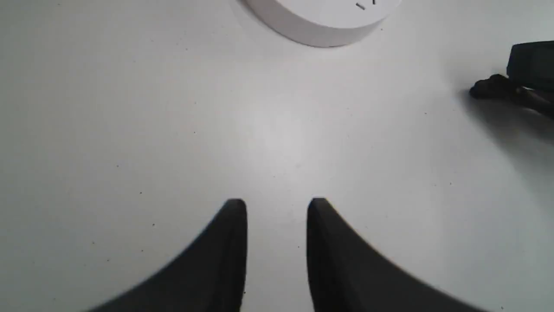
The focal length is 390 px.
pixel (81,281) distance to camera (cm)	23.8
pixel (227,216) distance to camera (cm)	10.2
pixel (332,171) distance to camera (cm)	29.8
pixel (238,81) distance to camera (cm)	29.5
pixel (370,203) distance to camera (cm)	30.0
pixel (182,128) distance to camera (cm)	27.5
